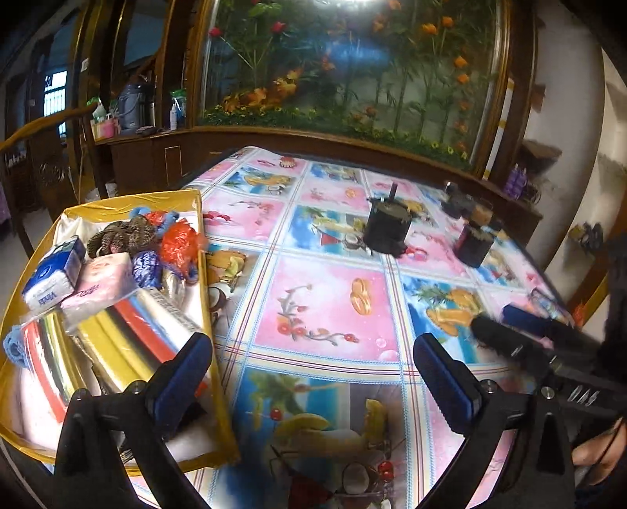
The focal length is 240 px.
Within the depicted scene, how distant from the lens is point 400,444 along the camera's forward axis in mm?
133

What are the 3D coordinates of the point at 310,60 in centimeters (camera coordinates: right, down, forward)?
(-1.6, -110.4, 96.2)

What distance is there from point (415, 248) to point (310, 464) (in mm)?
323

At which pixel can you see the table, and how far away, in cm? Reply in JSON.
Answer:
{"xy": [325, 305], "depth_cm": 23.7}

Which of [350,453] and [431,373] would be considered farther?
[350,453]

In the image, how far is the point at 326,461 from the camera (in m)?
0.122

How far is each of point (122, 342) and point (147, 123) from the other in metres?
1.734

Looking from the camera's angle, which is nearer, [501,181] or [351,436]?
[351,436]

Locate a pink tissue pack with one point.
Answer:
[98, 282]

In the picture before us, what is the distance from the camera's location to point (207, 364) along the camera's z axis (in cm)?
9.8

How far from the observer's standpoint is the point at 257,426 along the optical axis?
13.6 cm

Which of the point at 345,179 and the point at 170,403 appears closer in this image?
the point at 170,403

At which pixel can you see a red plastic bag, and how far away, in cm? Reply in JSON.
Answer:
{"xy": [178, 243], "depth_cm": 21.2}

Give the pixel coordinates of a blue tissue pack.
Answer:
(51,274)

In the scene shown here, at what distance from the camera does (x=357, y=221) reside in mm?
389

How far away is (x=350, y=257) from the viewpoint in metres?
0.307

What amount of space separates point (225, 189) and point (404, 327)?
1.218ft

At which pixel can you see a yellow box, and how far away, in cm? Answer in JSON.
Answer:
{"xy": [202, 235], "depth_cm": 21.7}

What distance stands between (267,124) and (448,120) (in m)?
1.097

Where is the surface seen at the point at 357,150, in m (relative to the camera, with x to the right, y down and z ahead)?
(0.242, -0.621, 1.194)

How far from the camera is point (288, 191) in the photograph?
447mm

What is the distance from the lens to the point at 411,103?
1091 millimetres
